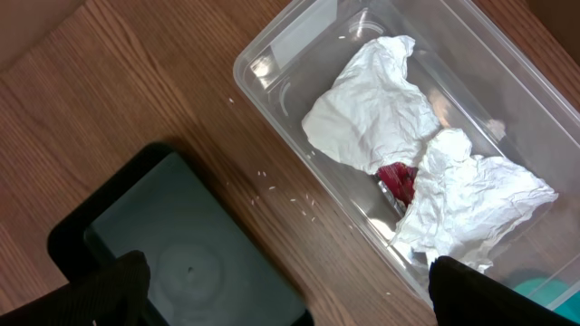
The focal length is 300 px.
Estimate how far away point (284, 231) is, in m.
0.348
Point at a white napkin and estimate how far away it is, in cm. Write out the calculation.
Position in the image: (372, 125)
Endpoints: (341, 74), (425, 144)
Size in the image = √((425 − 341)² + (144 − 74)²) = 109 px
True size ≈ 11.5 cm
Depth = focal length × true size ÷ size in the image = 300 × 11.5 ÷ 109 = 31.7 cm
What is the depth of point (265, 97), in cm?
34.4
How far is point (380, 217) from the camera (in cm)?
34.0
